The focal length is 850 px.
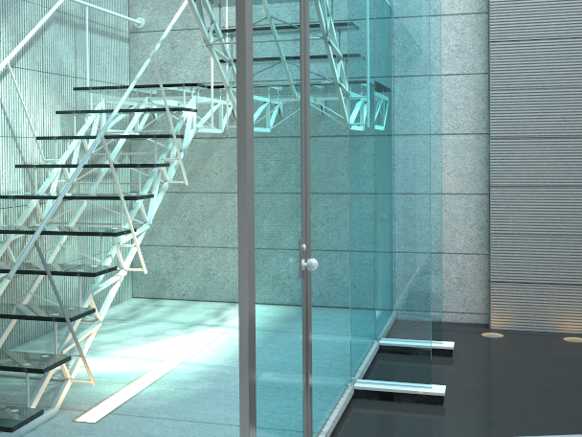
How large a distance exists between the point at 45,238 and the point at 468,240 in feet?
9.18

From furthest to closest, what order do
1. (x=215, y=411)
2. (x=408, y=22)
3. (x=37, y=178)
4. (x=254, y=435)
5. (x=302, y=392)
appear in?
(x=37, y=178) → (x=408, y=22) → (x=215, y=411) → (x=302, y=392) → (x=254, y=435)

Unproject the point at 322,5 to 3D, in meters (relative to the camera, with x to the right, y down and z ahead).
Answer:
(0.13, -0.86, 3.42)

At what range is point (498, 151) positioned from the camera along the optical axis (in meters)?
5.60

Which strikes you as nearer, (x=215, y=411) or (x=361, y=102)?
(x=215, y=411)

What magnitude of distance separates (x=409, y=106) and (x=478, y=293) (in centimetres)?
225

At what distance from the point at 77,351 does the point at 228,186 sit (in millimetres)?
1911

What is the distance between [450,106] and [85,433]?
3.48 meters

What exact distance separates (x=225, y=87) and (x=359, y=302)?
1.51 m

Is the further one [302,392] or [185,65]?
[185,65]

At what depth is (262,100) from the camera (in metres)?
2.54

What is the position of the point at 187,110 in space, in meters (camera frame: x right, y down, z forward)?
(-0.60, -0.63, 4.88)

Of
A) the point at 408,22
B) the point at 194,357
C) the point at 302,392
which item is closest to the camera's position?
the point at 302,392

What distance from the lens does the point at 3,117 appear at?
4.63 m

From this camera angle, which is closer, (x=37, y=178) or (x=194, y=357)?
(x=194, y=357)

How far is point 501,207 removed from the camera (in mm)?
5637

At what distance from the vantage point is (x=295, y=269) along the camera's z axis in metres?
3.00

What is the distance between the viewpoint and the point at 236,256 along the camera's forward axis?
6239 mm

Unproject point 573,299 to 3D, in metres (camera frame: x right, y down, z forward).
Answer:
(1.78, 0.50, 5.59)

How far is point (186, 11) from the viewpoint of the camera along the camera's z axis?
6.17 m

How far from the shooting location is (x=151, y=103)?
5.41 metres

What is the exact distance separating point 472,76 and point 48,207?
2930 mm

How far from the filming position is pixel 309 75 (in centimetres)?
315
